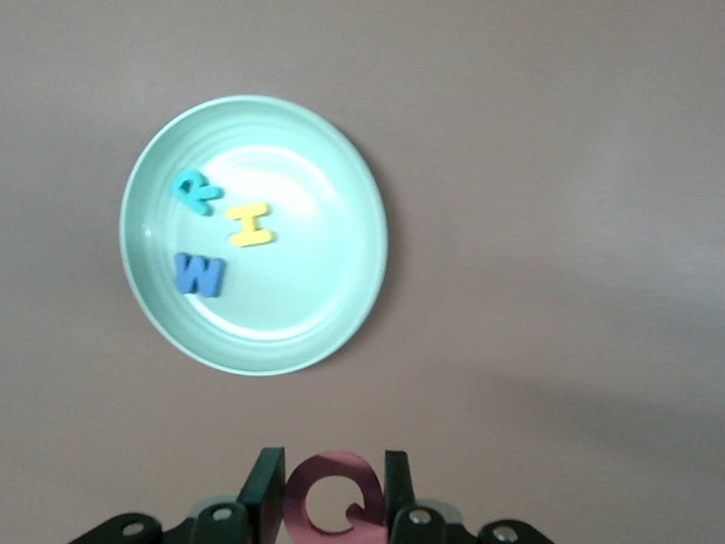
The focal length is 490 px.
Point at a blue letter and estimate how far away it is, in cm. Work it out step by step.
Pixel: (199, 273)
Edge pixels: (176, 272), (221, 279)
Apparent size = √((221 - 176)² + (279 - 272)²) = 46 px
True size ≈ 3.7 cm
Distance = focal length · true size / apparent size = 490 · 3.7 / 46 = 39.4 cm
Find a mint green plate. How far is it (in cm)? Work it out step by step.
Pixel: (300, 292)
Edge pixels: (253, 96), (253, 374)
Apparent size = 374 - 96 = 278 px
True size ≈ 19.9 cm
Distance = focal length · true size / apparent size = 490 · 19.9 / 278 = 35.1 cm
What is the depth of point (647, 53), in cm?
31.5
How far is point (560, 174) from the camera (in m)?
0.335
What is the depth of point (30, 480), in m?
0.449
